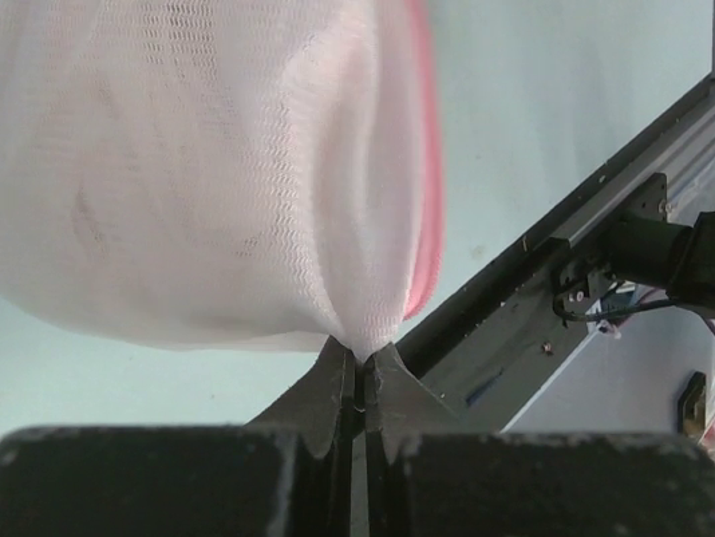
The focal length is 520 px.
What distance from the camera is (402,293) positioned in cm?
10.8

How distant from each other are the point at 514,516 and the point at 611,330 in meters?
0.590

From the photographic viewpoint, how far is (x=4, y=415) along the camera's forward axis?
228mm

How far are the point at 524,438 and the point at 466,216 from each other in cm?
35.9

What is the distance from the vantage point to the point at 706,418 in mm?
827

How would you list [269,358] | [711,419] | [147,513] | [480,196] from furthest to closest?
[711,419] > [480,196] > [269,358] > [147,513]

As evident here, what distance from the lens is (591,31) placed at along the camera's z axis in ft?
1.394

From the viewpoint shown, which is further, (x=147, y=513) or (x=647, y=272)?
(x=647, y=272)

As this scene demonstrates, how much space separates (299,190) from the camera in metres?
0.104

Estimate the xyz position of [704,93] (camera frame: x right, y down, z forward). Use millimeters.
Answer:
(411, -207, 609)

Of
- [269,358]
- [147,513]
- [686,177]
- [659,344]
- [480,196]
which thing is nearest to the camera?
[147,513]

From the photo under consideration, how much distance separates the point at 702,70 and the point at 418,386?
0.637 metres

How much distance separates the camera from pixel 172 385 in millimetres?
273

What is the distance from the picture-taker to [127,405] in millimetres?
261

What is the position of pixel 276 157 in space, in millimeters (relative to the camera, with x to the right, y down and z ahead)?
(-16, -22, 103)

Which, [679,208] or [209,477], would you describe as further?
[679,208]

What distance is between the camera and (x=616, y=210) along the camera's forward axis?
1.656 feet

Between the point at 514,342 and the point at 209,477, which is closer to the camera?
the point at 209,477

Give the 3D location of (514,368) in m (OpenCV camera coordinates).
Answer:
(0.140, 0.089, 0.460)

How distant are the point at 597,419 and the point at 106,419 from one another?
53.6 centimetres

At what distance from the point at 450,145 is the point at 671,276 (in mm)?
253

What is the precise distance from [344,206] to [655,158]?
544 millimetres

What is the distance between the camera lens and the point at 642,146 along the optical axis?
0.534 metres
